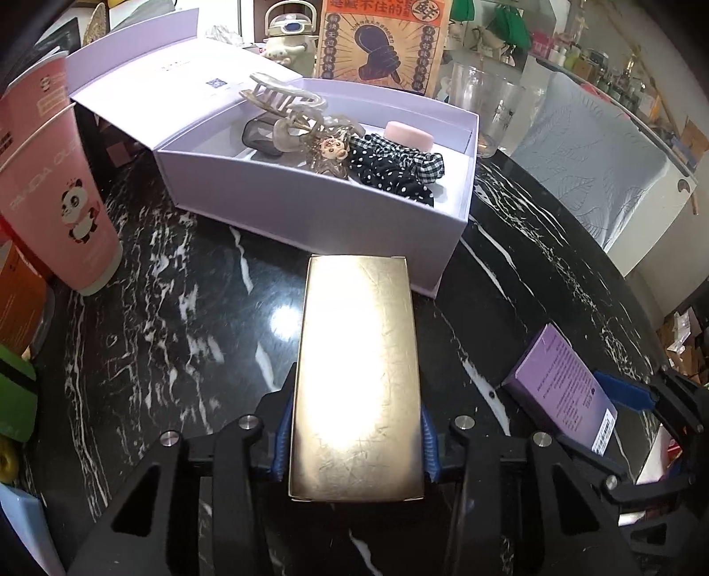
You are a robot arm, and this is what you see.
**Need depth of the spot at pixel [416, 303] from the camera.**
156mm

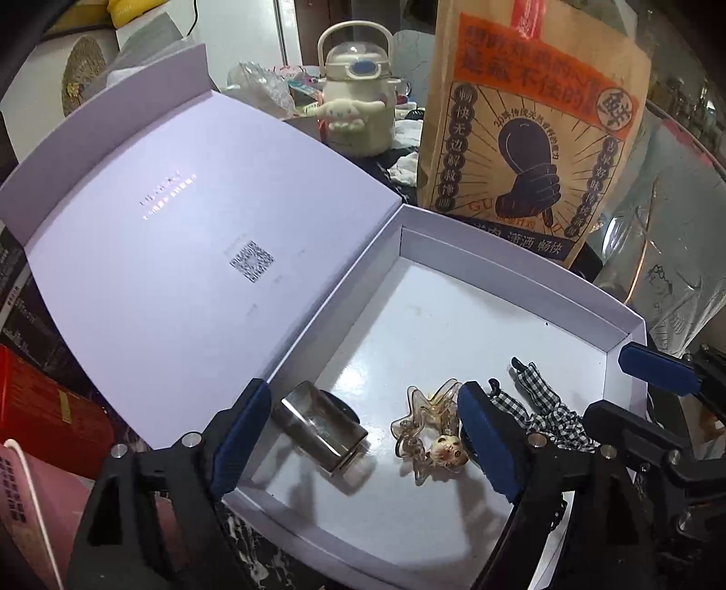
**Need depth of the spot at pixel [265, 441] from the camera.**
149mm

